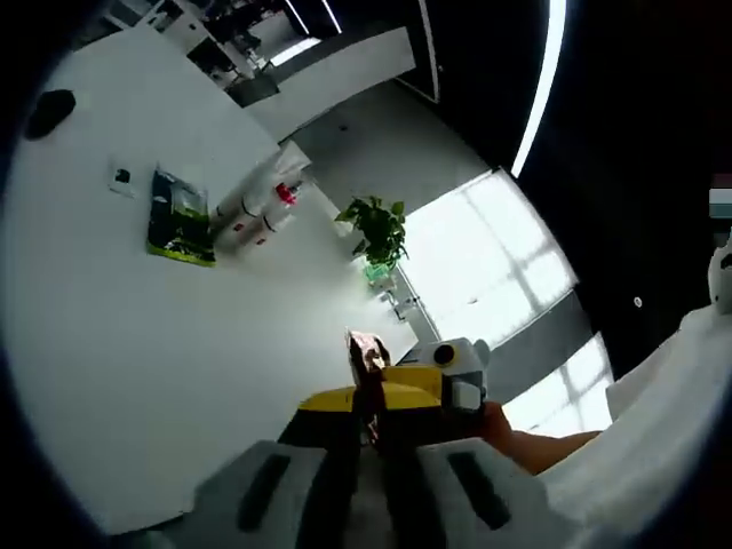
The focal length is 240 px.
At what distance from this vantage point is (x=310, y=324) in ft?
1.57

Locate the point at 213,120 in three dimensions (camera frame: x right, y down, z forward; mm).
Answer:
(-441, -434, 468)

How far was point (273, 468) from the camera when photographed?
0.05 metres

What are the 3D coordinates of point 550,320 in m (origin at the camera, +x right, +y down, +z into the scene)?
(1.996, 0.510, 2.080)

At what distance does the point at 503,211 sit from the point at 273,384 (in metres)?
2.91

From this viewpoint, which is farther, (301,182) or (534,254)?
(534,254)

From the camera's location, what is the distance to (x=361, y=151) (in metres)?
2.97

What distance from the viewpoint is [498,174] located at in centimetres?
254.3

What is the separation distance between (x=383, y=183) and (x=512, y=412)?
3112mm

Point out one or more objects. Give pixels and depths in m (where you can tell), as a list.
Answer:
- white sleeve [663, 424]
- white table [137, 333]
- potted plant [376, 235]: 1.163 m

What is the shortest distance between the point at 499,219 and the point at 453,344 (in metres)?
2.73

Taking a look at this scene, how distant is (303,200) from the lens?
971 millimetres

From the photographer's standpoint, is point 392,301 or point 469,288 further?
point 469,288

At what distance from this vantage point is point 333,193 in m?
2.96

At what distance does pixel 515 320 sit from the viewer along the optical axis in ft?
7.30

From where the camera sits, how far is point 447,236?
2592mm

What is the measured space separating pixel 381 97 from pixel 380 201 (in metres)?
2.98

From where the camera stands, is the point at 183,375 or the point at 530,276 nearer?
the point at 183,375
